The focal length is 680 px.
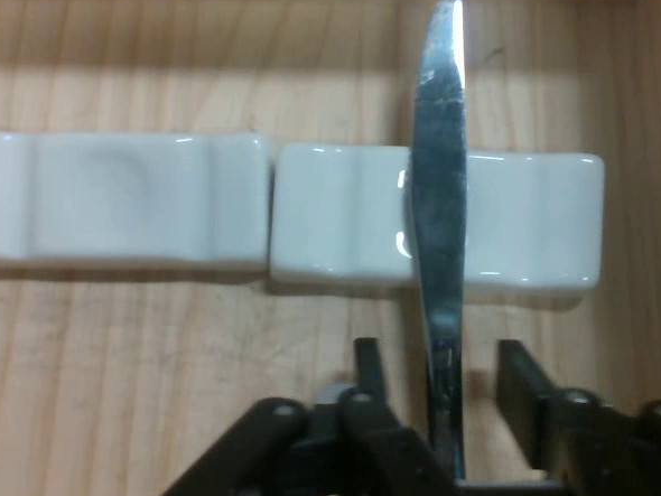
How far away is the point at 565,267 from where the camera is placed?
21.7 centimetres

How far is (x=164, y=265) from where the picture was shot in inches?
9.03

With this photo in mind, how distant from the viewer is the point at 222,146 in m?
0.229

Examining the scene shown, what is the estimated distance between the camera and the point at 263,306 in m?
0.236

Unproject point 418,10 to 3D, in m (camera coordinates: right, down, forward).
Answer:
(0.034, -0.091, 0.262)

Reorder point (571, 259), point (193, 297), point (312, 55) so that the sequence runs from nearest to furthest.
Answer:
point (571, 259), point (193, 297), point (312, 55)

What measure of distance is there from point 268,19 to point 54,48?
84 millimetres

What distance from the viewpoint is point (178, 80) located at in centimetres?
26.0

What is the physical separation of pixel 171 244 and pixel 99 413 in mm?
62

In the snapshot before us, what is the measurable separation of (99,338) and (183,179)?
0.063 metres

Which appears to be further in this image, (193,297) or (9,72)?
(9,72)

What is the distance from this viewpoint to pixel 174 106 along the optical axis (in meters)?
0.257

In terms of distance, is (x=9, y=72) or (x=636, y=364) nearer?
(x=636, y=364)

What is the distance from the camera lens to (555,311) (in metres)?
0.231

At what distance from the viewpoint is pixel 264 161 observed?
0.230 metres

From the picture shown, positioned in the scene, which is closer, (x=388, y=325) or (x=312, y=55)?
(x=388, y=325)

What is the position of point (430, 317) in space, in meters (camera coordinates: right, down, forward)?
(0.032, 0.022, 0.216)

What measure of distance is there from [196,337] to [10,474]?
0.244ft

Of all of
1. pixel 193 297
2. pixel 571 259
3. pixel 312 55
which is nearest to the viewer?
pixel 571 259

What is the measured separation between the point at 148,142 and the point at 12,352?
87mm

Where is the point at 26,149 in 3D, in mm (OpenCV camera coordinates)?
(-103, -33, 232)

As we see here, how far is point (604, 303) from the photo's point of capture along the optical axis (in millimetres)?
231

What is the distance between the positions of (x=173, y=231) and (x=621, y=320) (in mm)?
153
